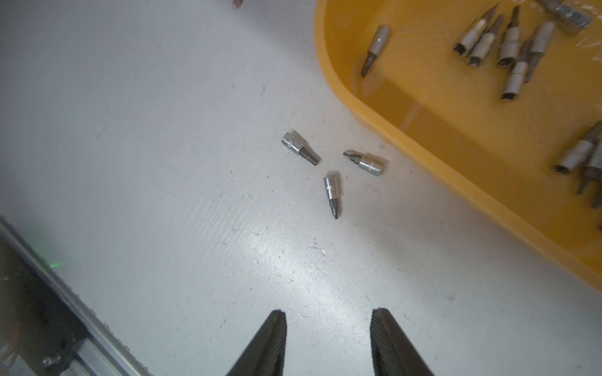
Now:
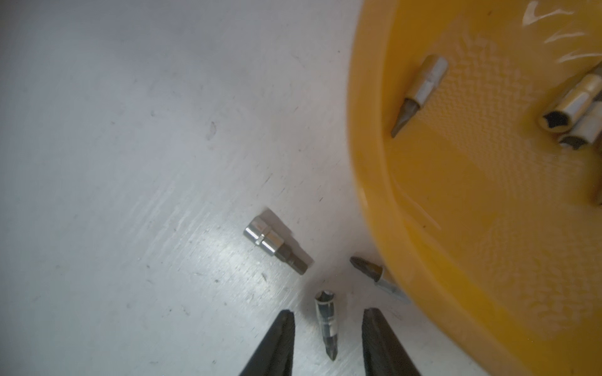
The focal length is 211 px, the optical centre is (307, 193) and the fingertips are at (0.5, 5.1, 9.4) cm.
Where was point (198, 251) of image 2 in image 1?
[257, 160]
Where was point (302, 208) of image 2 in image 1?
[314, 128]
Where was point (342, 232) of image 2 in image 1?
[337, 139]
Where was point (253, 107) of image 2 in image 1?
[284, 74]
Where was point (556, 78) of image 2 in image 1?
[462, 26]
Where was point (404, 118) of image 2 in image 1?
[367, 64]
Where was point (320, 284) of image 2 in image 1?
[326, 173]
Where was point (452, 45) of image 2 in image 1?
[392, 18]
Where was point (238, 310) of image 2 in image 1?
[280, 194]
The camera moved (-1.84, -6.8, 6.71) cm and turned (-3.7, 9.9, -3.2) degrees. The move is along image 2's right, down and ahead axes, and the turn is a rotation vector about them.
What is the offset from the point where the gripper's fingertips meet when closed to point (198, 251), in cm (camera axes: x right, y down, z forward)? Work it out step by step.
Match in image 1: (257, 160)
Lens distortion: small
Corrected for the turn = (257, 160) rotated by (3.7, -9.9, 3.2) degrees = (218, 139)
Disparity in y = 139 - 251 = -112 px
Pixels from centre = 139 - 193 = -54 px
Depth = (focal length × move down - pixels from centre × move ahead) / disparity = (211 × (-6.8) - (-54) × 6.71) / (-112) = (-1434.8 - (-362.34)) / (-112) = -1072.46 / (-112) = 9.6 cm
Right of the camera = (x - centre x) × depth / focal length = (198 - 307) × 9.6 / 211 = -5.0 cm
Down from the camera = (y - centre y) × depth / focal length = (251 - 193) × 9.6 / 211 = 2.6 cm
From the fingertips = (right, down, depth) - fingertips = (-5.0, 2.6, 9.6) - (0.5, 5.1, 9.4) = (-5.5, -2.5, 0.2) cm
Is that point where the fingertips would close? no
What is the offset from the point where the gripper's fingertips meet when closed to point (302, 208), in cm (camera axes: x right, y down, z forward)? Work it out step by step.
Match in image 1: (314, 128)
Lens distortion: small, but non-square pixels can throw off triangulation
Depth ≈ 10.1 cm
Right of the camera = (x - centre x) × depth / focal length = (302 - 307) × 10.1 / 211 = -0.2 cm
Down from the camera = (y - centre y) × depth / focal length = (208 - 193) × 10.1 / 211 = 0.7 cm
From the fingertips = (right, down, depth) - fingertips = (-0.2, 0.7, 10.1) - (0.5, 5.1, 9.4) = (-0.7, -4.4, 0.7) cm
Is that point where the fingertips would close? no
